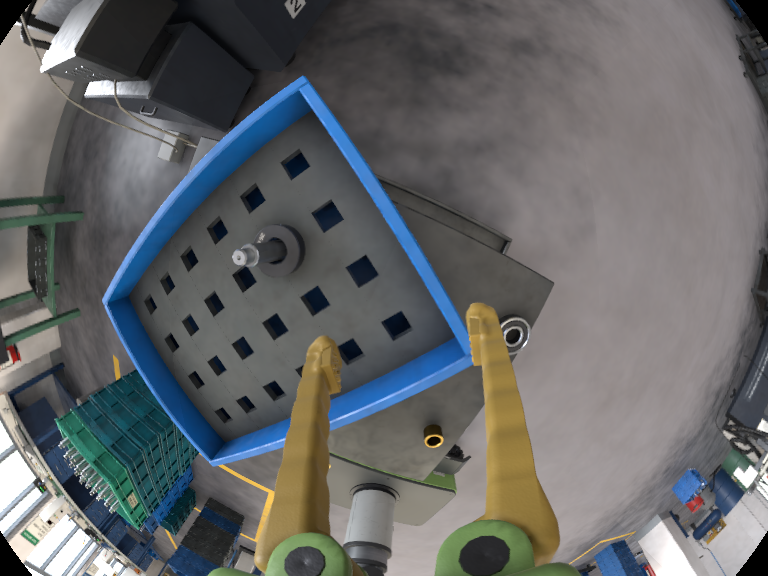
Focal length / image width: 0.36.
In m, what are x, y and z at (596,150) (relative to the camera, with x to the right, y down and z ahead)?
(0.832, -0.538, 0.748)

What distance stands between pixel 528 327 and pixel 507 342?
1.31 inches

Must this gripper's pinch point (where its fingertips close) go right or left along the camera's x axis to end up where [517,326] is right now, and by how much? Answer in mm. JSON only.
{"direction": "right", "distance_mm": 155}

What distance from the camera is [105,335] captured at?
1.097 m

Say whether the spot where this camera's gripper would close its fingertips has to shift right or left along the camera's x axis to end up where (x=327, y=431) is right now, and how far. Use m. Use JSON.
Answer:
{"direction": "left", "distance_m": 0.034}

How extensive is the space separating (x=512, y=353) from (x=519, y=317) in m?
0.049

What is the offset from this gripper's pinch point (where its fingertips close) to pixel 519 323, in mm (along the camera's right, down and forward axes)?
(158, 12, 142)

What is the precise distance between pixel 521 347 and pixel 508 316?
47mm

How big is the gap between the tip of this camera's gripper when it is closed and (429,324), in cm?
11.5

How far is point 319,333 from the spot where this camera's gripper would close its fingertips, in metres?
0.146

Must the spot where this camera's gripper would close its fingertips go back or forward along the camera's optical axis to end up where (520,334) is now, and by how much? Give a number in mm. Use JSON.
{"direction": "forward", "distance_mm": 145}

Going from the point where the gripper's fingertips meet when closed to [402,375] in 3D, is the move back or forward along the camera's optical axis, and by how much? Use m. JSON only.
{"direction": "forward", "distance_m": 0.101}

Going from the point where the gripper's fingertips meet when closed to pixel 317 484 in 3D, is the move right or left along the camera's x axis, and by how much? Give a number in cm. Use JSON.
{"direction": "left", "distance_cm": 3.0}

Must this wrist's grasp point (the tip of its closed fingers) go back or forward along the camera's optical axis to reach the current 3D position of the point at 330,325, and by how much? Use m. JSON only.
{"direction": "forward", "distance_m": 0.117}

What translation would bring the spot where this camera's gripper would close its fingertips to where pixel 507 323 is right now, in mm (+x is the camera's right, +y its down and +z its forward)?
(141, 12, 143)

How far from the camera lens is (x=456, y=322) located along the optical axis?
0.746 ft

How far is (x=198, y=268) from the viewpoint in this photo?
0.932ft

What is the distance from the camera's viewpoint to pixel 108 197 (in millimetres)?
905

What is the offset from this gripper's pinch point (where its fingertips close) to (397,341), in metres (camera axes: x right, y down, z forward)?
(0.003, 0.025, 0.116)

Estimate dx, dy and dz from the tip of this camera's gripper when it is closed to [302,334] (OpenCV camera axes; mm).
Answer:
(-102, 19, 121)
